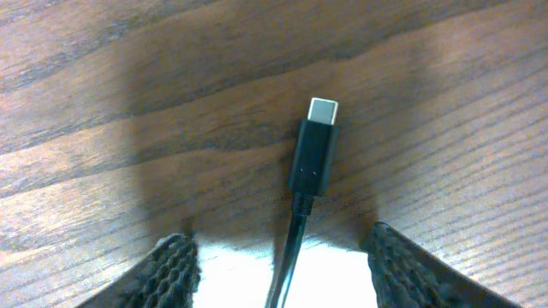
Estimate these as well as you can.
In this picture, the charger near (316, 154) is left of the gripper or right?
Confirmed: right.

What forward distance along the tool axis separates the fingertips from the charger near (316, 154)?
Close to 0.7cm.

